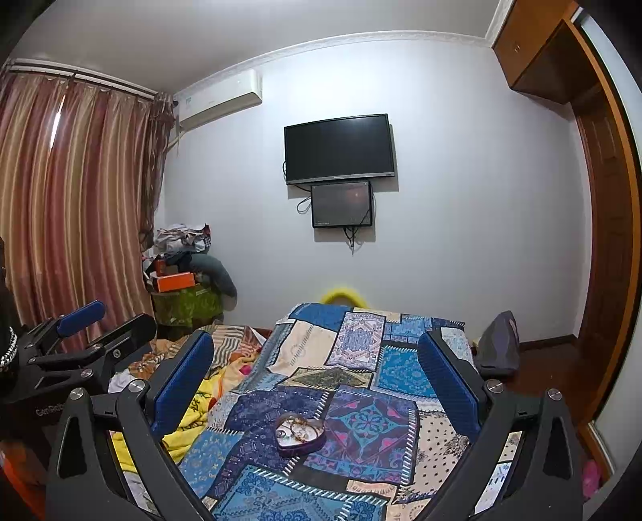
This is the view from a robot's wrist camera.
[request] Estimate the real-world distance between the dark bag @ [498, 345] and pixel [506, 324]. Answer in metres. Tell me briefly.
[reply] Just about 0.17 m.
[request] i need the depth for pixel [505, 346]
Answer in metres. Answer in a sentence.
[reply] I'd estimate 1.13 m.
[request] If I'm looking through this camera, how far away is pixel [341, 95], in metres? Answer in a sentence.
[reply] The depth is 1.46 m.
